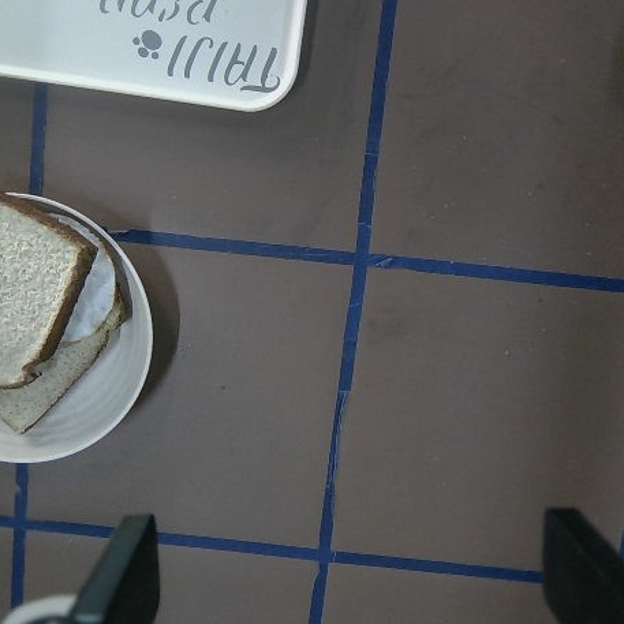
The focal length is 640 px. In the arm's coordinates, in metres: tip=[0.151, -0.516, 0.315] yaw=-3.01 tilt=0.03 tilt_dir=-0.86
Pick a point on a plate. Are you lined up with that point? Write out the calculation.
Plate: pixel (100, 399)
Where the gripper would land: (323, 334)
Error right in the image ≈ -0.172 m
Error up in the image ≈ -0.046 m
Image right, in the arm's axes = (cos(yaw), sin(yaw)) = (cos(-3.01), sin(-3.01)) = (-0.991, -0.131)
Image up, in the arm's axes = (-sin(yaw), cos(yaw)) = (0.131, -0.991)
Move = error right · image right + error up · image up = -0.172 · (-0.991, -0.131) + (-0.046) · (0.131, -0.991) = (0.164, 0.068) m
New position = tip + move = (0.151, -0.516) + (0.164, 0.068) = (0.315, -0.448) m
Length of the move = √(0.164² + 0.068²) = 0.178 m
Lined up (within 0.02 m)? 0.178 ≥ 0.02, so no
